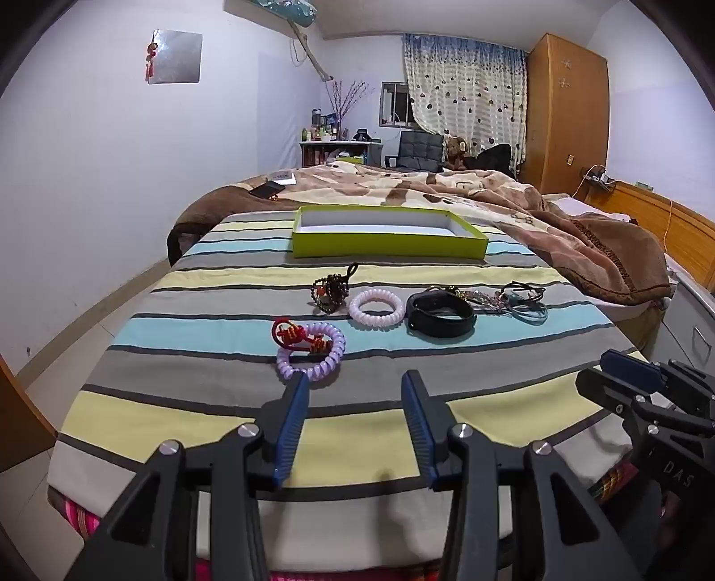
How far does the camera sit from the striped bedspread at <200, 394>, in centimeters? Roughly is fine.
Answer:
Roughly 16 centimeters from the viewpoint.
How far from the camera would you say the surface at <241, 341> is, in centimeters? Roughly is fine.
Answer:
Maybe 21 centimeters.
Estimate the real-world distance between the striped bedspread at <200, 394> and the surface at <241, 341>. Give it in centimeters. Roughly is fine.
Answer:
It comes to 6 centimeters.
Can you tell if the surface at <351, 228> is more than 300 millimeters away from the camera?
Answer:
Yes
